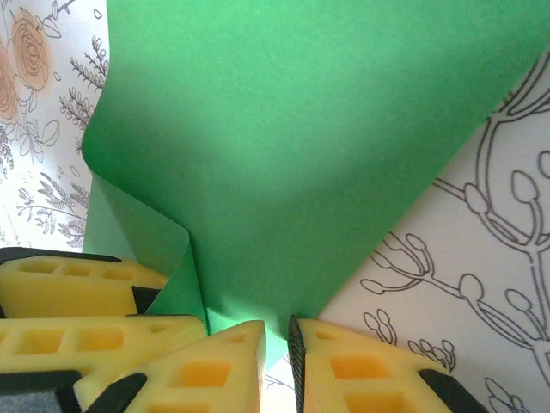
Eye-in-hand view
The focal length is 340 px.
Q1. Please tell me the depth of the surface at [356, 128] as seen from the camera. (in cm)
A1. 6.6 centimeters.

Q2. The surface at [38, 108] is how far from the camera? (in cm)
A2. 14.2 centimeters.

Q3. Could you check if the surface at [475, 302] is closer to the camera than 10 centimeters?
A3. Yes.

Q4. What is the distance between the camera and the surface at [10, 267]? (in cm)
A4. 10.1 centimeters.

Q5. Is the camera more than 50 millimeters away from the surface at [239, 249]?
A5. Yes.

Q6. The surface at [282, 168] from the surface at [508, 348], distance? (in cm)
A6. 5.8 centimeters.

